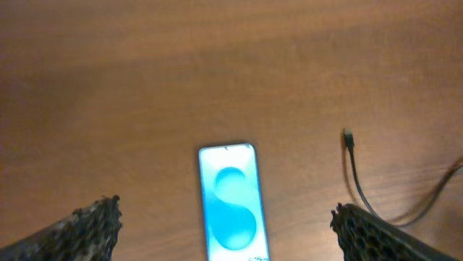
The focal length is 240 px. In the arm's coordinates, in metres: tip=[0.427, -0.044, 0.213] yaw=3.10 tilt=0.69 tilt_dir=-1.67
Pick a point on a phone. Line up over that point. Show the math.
Phone: pixel (231, 201)
Going straight down, the gripper lands at: (222, 196)
Error right in the picture ≈ 0.012 m
Error up in the picture ≈ -0.007 m
Picture right, in the arm's axes = (cos(yaw), sin(yaw)) = (cos(3.10), sin(3.10)) = (-0.999, 0.042)
Picture up, in the arm's axes = (-sin(yaw), cos(yaw)) = (-0.042, -0.999)
Move = error right × picture right + error up × picture up = 0.012 × (-0.999, 0.042) + (-0.007) × (-0.042, -0.999) = (-0.012, 0.007) m
Goal = tip + move = (0.427, -0.044) + (-0.012, 0.007) = (0.415, -0.037) m
Length of the move = √((-0.012)² + 0.007²) = 0.014 m
Lined up already (within 0.02 m)? 0.014 < 0.02, so yes
